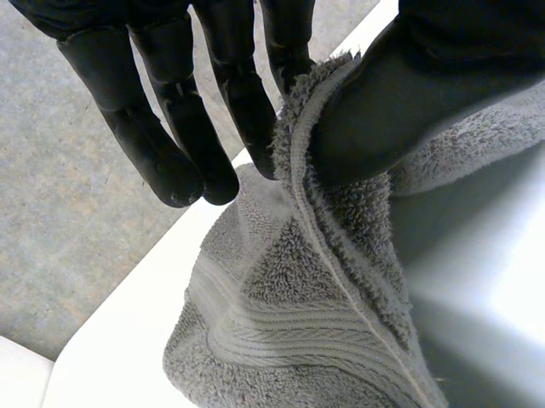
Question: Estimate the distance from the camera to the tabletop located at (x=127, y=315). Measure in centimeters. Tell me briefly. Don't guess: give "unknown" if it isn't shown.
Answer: Looks like 50.6cm.

